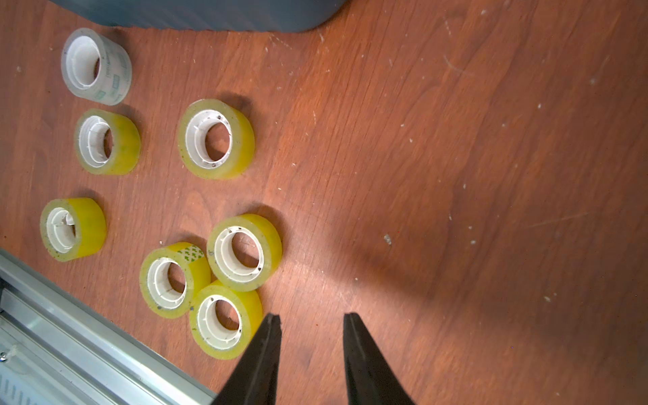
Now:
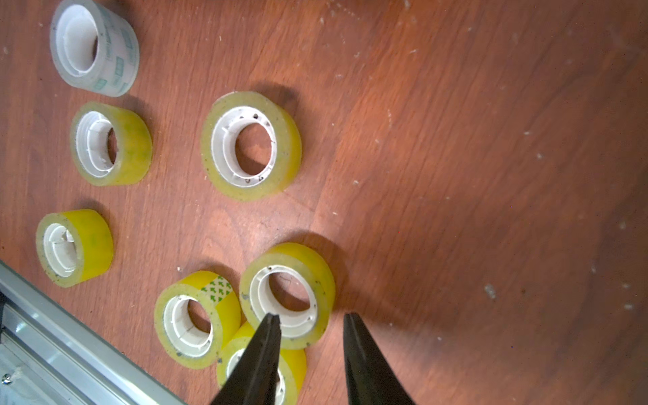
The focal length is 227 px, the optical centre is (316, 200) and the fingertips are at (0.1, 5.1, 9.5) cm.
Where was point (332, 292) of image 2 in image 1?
[279, 248]
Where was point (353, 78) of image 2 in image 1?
[289, 89]
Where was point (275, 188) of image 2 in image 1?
[233, 169]
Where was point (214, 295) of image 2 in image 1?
[187, 256]
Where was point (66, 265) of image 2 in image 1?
[65, 244]
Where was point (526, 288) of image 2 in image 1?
[410, 234]
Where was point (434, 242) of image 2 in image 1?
[348, 206]
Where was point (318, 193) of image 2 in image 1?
[267, 174]
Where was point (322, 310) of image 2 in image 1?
[272, 261]
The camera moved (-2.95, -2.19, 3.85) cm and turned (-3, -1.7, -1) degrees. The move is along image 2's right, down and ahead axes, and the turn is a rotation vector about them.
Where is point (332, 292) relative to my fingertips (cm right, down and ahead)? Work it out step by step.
Match in image 1: (279, 248)
Lens distortion: small
Corrected for the turn = (279, 248) rotated by (3, 1.7, 1) degrees = (285, 235)
Parallax in y = 235 - 292 = -57 px
Pixels from centre = 235 - 200 = 35 px
Depth = (focal length × move down - pixels from centre × move ahead) / parallax = (227 × (-2.19) - 35 × 3.85) / (-57) = (-497.13 - 134.75) / (-57) = -631.88 / (-57) = 11.1 cm
Right of the camera ≈ 0.8 cm
Down from the camera ≈ 4.2 cm
Offset = (right, down, depth) - fingertips = (0.8, 4.2, 11.1) - (0.1, 5.1, 9.5) = (0.7, -0.9, 1.6) cm
If I closed now, would that point be between the fingertips? no
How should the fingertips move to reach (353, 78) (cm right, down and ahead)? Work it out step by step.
Match in image 1: (289, 89)
Lens distortion: small
Corrected for the turn = (289, 89) rotated by (3, 1.7, 1) degrees = (297, 74)
Parallax in x = 297 - 353 = -56 px
Pixels from centre = 297 - 316 = -19 px
Depth = (focal length × move right - pixels from centre × move ahead) / parallax = (227 × (-2.95) - (-19) × 3.85) / (-56) = (-669.65 - (-73.15)) / (-56) = -596.5 / (-56) = 10.7 cm
Right of the camera ≈ 1.8 cm
Down from the camera ≈ -5.3 cm
Offset = (right, down, depth) - fingertips = (1.8, -5.3, 10.7) - (0.1, 5.1, 9.5) = (1.7, -10.4, 1.2) cm
If I closed now, would that point be between the fingertips? no
